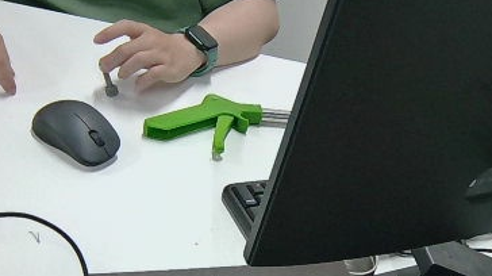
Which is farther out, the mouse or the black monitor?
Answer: The mouse.
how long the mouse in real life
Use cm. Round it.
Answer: 10 cm.
